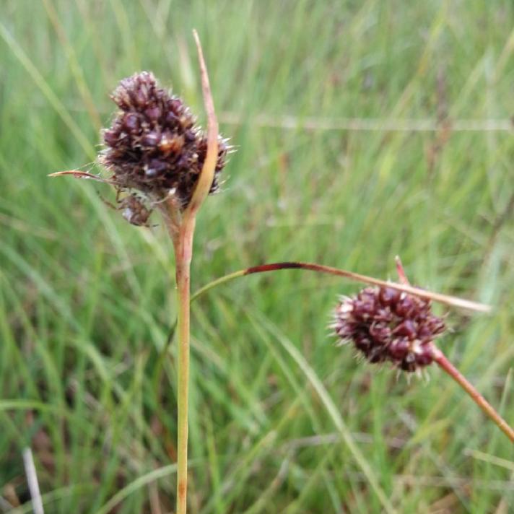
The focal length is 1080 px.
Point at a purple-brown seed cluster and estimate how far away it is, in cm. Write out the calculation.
Location: (156, 142)
Edge pixels: (120, 83), (189, 200)
Size in pixels = √((189 − 120)² + (200 − 83)²) = 136 px
Real size ≈ 1.5 cm
Distance = focal length × real size ÷ size in pixels = 1080 × 1.5 ÷ 136 = 11.9 cm
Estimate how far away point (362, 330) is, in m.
0.14
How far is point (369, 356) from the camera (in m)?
0.14
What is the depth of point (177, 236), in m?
0.12
